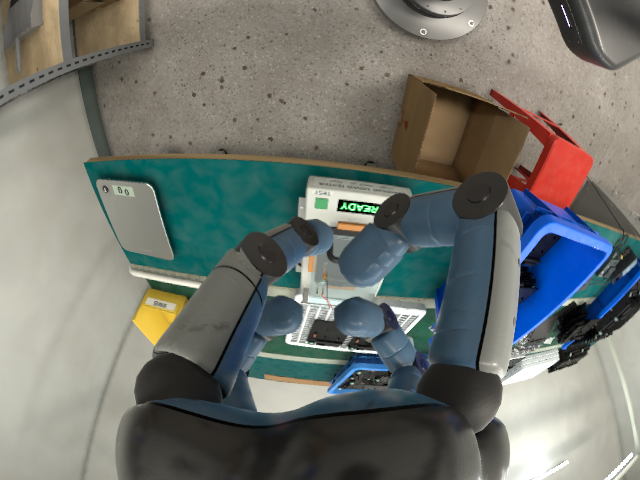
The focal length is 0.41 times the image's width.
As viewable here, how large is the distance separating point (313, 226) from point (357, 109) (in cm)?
105.6

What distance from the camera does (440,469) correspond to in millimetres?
19

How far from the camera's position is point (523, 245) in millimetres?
311

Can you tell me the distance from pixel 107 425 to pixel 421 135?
219.0 centimetres

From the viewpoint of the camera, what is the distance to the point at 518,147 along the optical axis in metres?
0.672

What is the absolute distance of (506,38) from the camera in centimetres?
67.3

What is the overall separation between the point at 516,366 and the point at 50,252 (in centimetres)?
248.7

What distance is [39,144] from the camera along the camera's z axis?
0.624m

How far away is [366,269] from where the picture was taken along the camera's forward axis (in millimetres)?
89

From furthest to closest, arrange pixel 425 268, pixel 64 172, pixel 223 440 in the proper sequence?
pixel 64 172
pixel 425 268
pixel 223 440

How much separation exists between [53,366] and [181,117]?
4.772 ft

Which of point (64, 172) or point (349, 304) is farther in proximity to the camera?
point (64, 172)

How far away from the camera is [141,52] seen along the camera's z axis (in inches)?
31.05

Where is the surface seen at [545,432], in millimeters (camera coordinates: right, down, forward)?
(1660, 1417, 1028)

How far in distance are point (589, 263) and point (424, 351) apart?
68.2 centimetres

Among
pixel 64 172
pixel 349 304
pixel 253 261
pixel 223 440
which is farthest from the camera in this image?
pixel 64 172

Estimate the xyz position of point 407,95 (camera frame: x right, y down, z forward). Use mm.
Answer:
(348, -576, 896)

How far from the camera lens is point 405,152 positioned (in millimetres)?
912

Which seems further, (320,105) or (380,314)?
(320,105)

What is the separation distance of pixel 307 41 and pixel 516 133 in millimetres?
842

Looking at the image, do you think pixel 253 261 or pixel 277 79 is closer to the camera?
pixel 253 261

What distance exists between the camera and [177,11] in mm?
683

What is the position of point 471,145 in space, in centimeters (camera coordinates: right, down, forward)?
(65.6, -40.9, 95.4)
